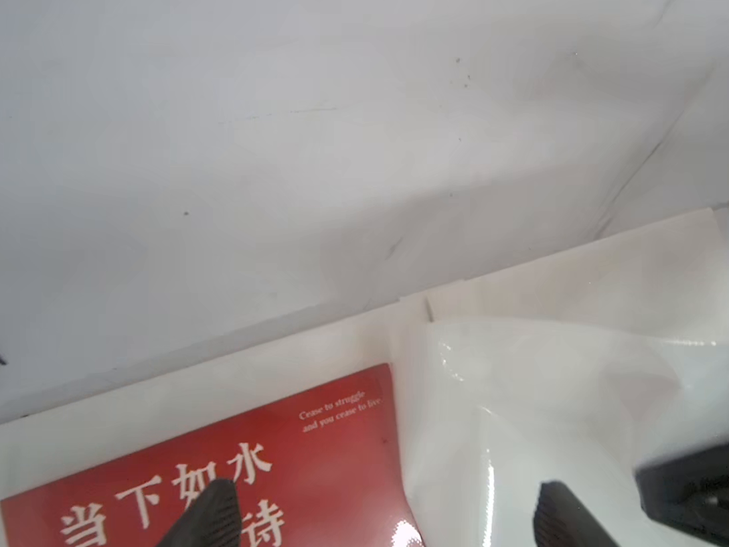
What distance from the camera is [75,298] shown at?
189 millimetres

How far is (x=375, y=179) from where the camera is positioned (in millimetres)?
218

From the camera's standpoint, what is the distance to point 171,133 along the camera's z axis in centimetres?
20.4

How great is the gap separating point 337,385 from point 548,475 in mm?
108

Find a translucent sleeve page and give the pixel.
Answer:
(563, 394)

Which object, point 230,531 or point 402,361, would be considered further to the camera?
point 402,361

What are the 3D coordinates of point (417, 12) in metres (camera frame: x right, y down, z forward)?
(0.029, -0.132, 0.237)

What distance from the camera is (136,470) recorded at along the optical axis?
173 mm

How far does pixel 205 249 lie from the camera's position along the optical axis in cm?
20.0

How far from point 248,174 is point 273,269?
42 mm

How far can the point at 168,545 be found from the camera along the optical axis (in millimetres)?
79

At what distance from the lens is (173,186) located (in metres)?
0.20

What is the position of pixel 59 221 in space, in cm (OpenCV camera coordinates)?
(-12.2, -2.0, 19.1)

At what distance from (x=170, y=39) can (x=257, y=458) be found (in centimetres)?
17.6

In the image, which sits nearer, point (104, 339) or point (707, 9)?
point (104, 339)

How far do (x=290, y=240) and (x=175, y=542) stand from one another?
0.456 ft

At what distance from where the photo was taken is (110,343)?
18.9cm

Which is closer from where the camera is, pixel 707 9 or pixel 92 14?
pixel 92 14
